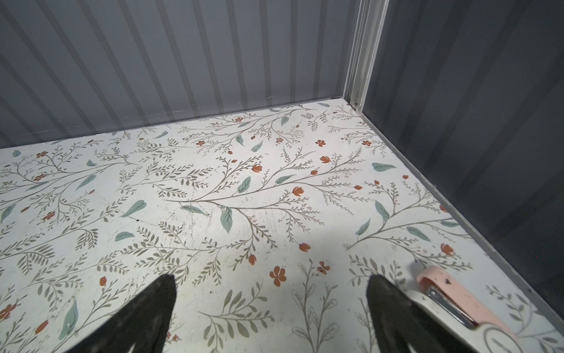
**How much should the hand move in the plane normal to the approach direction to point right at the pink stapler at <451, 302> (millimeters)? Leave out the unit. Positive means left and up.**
(-140, -65)

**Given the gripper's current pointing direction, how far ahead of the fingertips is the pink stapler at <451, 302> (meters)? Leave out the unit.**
0.03

